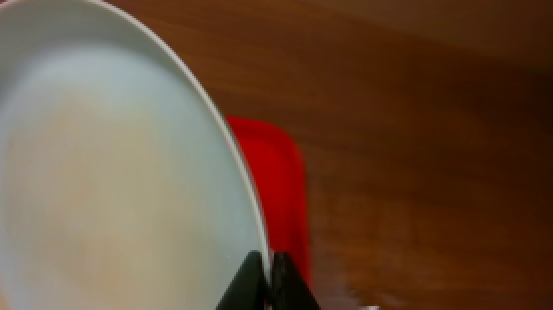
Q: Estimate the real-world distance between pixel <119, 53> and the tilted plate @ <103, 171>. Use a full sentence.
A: The Euclidean distance from pixel <119, 53> to the tilted plate @ <103, 171> measures 1.9 inches.
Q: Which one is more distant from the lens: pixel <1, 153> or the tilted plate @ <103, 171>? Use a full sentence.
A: For pixel <1, 153> versus the tilted plate @ <103, 171>, the deeper object is pixel <1, 153>.
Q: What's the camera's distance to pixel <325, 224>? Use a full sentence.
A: The distance between the lens and pixel <325, 224> is 13.6 inches.
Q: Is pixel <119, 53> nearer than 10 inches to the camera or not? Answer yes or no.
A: yes
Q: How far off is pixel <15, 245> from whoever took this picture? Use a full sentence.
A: Relative to the camera, pixel <15, 245> sits at a depth of 5.7 inches.
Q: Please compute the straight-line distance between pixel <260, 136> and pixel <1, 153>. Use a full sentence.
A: The distance from pixel <260, 136> to pixel <1, 153> is 9.1 inches.
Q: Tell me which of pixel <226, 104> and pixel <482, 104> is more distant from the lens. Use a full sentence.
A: Comparing how far pixel <226, 104> and pixel <482, 104> are from the camera, the farther is pixel <482, 104>.
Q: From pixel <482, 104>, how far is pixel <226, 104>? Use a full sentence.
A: The distance of pixel <482, 104> from pixel <226, 104> is about 17.2 inches.
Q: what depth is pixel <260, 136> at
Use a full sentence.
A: Relative to the camera, pixel <260, 136> sits at a depth of 13.8 inches.
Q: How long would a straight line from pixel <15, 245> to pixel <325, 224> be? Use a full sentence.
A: The real-world distance between pixel <15, 245> and pixel <325, 224> is approximately 10.5 inches.
